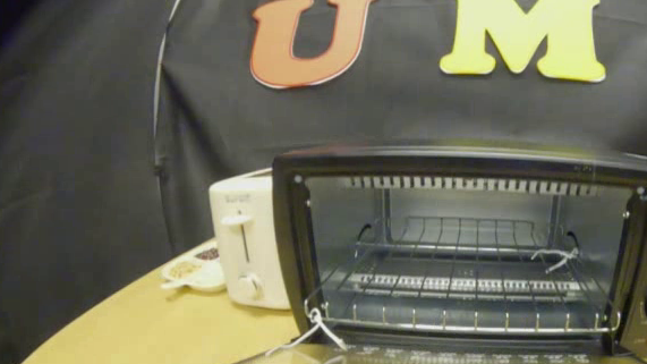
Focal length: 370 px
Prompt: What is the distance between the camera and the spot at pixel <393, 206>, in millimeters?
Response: Depth: 468 mm.

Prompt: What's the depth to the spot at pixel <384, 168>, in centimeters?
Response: The spot at pixel <384, 168> sits about 24.7 cm away.

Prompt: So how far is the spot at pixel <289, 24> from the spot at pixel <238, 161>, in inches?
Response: It's about 15.6 in.

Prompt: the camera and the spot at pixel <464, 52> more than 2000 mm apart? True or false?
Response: False.

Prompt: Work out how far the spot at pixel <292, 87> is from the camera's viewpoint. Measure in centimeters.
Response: 84.0 cm, roughly.

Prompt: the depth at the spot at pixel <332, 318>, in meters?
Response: 0.286 m.

